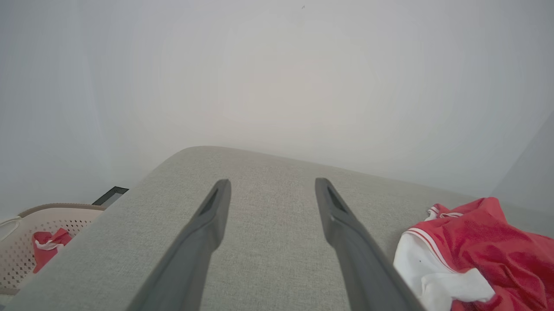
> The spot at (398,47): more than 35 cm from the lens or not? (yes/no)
Yes.
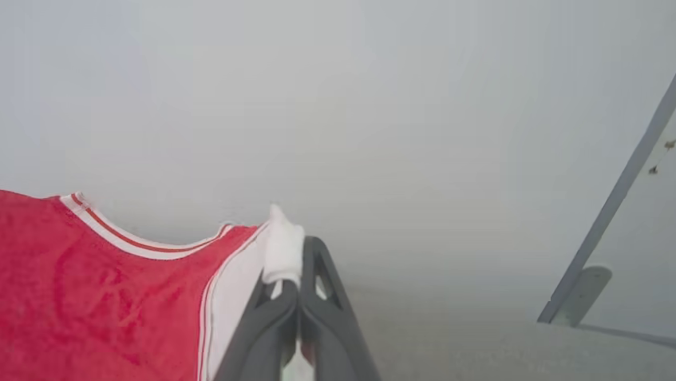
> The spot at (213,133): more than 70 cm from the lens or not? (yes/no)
No.
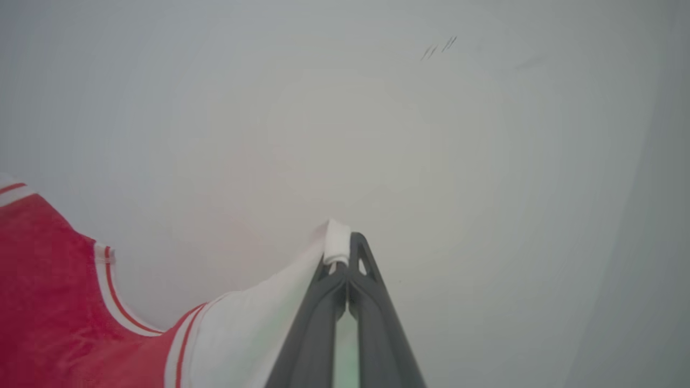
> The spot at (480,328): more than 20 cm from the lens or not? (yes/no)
Yes.
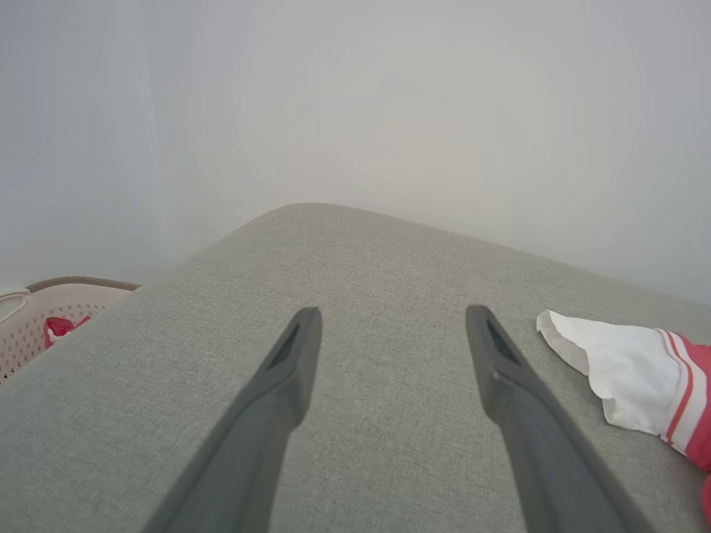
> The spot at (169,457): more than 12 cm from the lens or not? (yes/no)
Yes.
